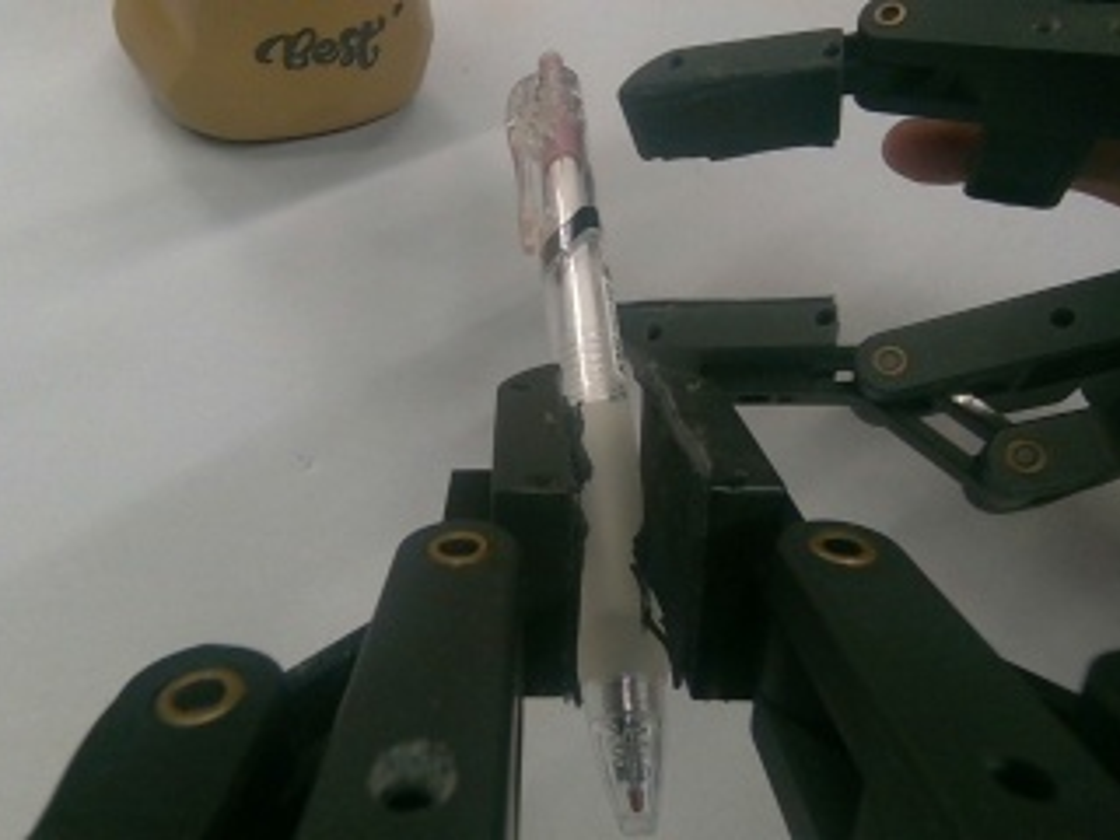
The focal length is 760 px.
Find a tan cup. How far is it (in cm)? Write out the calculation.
Position in the image: (264, 68)
Edges: (141, 70), (421, 70)
Size in pixels = 421 - 141 = 280 px
Actual size: about 7.4 cm
Depth = focal length * actual size / size in pixels = 760 * 7.4 / 280 = 20.1 cm
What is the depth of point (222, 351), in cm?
18.1
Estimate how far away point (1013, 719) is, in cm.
5.2
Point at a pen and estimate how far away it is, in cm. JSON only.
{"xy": [621, 652], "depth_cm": 8.3}
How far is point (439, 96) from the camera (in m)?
0.243
